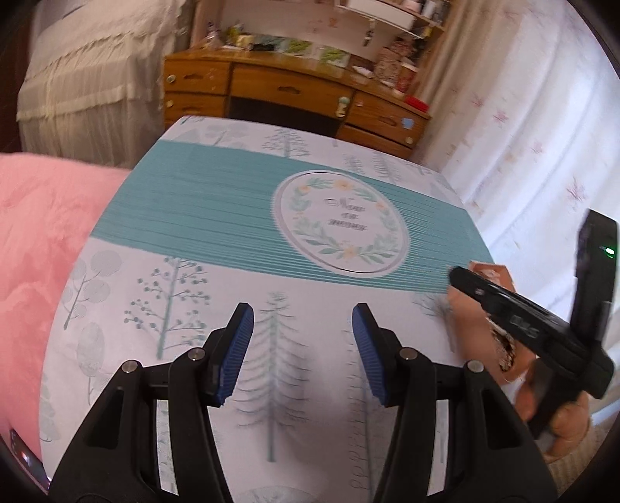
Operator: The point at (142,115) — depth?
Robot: 32.3 inches.
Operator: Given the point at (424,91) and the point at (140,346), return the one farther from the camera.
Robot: The point at (424,91).
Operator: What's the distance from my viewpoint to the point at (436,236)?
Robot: 14.3 inches.
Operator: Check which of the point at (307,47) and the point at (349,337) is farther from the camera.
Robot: The point at (307,47).
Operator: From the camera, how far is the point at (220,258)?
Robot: 9.4 inches.
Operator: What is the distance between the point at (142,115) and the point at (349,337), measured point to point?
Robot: 48.7 inches.
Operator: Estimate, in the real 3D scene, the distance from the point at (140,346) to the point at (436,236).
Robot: 17.3 inches.
